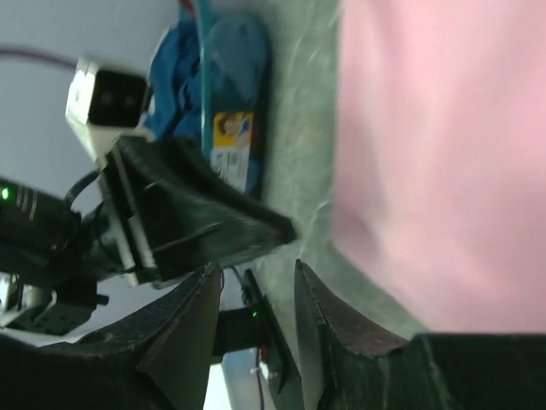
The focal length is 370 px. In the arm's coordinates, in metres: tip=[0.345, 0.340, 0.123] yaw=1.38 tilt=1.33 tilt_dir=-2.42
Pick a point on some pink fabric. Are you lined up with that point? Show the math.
Pink fabric: pixel (449, 205)
Where the gripper would land if lowered straight down: (434, 251)
Error right in the image ≈ 0.005 m
Error up in the image ≈ 0.023 m
Image right, in the arm's axes = (cos(yaw), sin(yaw)) = (cos(1.38), sin(1.38)) = (0.190, 0.982)
Image up, in the arm's axes = (-sin(yaw), cos(yaw)) = (-0.982, 0.190)
Move = error right * image right + error up * image up = 0.005 * (0.190, 0.982) + 0.023 * (-0.982, 0.190) = (-0.022, 0.009) m
New position = tip + move = (0.345, 0.340) + (-0.022, 0.009) = (0.323, 0.349) m
Distance to move = sqrt((-0.022)^2 + 0.009^2) = 0.024 m
Lined up (within 0.02 m)? 0.024 >= 0.02, so no
